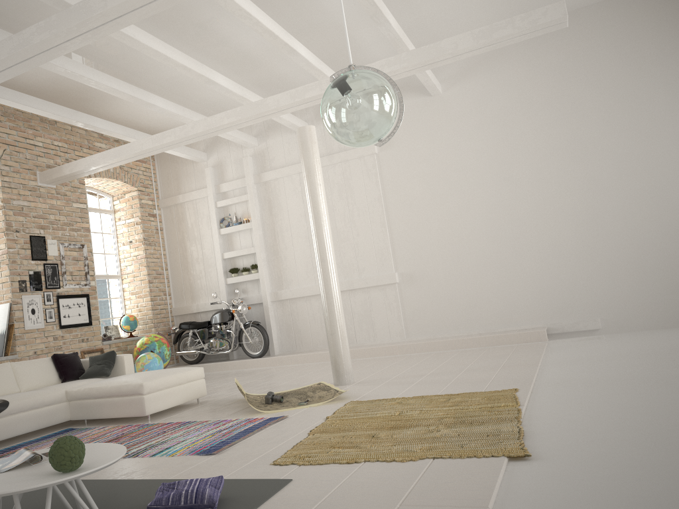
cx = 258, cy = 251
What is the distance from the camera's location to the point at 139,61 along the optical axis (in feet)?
28.0

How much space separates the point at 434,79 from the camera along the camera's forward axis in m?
9.21

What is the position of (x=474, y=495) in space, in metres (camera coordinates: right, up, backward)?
(0.97, -1.09, -2.65)

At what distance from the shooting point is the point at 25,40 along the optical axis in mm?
5135

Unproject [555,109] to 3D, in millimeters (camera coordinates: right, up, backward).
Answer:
(4471, 2143, -8891)

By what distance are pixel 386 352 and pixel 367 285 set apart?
124cm

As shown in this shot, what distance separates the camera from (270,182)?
11.1 metres

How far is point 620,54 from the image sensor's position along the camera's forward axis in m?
8.51

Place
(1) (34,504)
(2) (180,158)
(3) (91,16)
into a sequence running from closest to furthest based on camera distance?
(1) (34,504), (3) (91,16), (2) (180,158)

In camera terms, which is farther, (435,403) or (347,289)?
(347,289)

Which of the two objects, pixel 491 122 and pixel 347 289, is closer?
pixel 491 122

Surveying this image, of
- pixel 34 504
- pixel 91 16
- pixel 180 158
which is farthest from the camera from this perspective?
pixel 180 158

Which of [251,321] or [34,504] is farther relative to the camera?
[251,321]

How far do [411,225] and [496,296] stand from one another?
1.75m

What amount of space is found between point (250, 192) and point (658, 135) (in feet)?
21.1

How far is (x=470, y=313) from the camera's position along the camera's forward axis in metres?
9.37

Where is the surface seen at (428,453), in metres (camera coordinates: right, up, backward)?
(0.98, -1.17, -3.41)

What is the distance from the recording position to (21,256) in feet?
29.2

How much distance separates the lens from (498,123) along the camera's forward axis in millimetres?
9257

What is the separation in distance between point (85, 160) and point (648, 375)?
24.8ft

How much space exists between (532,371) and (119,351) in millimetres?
6897

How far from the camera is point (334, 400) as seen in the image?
229 inches

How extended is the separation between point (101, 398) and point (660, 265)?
7.63 meters
